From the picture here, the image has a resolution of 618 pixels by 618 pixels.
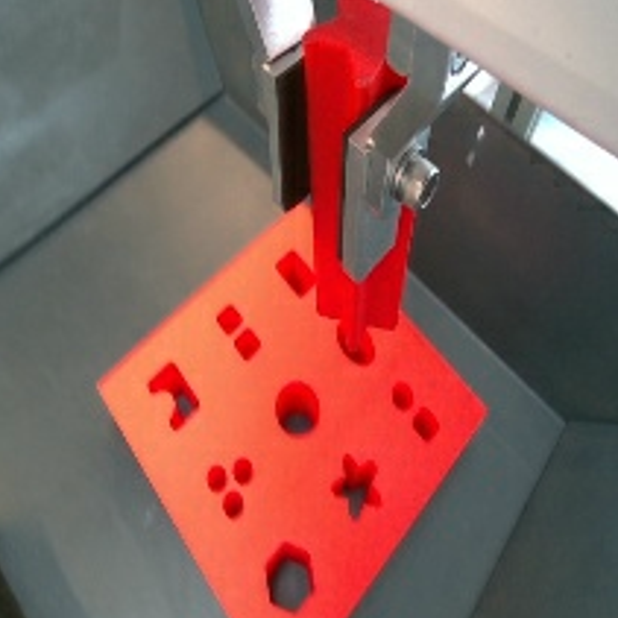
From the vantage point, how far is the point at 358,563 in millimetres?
330

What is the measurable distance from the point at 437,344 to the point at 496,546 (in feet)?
0.49

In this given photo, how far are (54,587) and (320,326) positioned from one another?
0.873 ft

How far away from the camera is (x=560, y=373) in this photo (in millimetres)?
416

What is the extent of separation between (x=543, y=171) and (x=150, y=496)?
14.90 inches

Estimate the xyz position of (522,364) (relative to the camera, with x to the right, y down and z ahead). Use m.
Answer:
(0.208, 0.041, 0.442)

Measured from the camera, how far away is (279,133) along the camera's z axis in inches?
5.73

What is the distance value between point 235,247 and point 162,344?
0.448 ft

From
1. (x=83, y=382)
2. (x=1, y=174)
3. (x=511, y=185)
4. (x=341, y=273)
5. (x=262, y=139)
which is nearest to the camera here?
(x=341, y=273)

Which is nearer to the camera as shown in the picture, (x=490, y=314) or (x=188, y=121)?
(x=490, y=314)

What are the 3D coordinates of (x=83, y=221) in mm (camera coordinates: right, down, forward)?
(-250, -73, 504)

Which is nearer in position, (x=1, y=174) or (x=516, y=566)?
(x=516, y=566)

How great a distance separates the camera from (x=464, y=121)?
0.39m

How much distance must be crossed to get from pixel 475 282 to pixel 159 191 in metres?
0.35

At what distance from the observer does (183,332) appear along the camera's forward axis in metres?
0.40

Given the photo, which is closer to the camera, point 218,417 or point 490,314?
point 218,417

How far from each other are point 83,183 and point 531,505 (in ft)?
1.70

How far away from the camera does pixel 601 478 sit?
371 millimetres

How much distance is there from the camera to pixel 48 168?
1.609 ft

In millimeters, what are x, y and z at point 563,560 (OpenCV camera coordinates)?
(195, 145, 346)

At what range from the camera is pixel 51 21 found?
48.2cm

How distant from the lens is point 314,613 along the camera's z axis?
1.037 ft

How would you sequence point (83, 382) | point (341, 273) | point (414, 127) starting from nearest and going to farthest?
point (414, 127) → point (341, 273) → point (83, 382)
